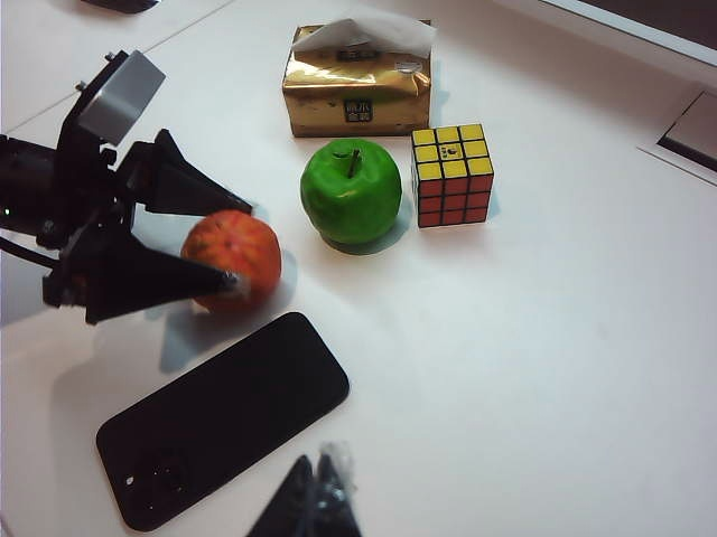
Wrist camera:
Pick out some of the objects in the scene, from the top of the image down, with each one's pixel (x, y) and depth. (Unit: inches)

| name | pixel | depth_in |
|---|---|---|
| gold tissue pack | [359, 90] | 17.9 |
| rubik's cube | [453, 173] | 15.2 |
| green apple | [351, 189] | 14.7 |
| black smartphone | [163, 454] | 13.2 |

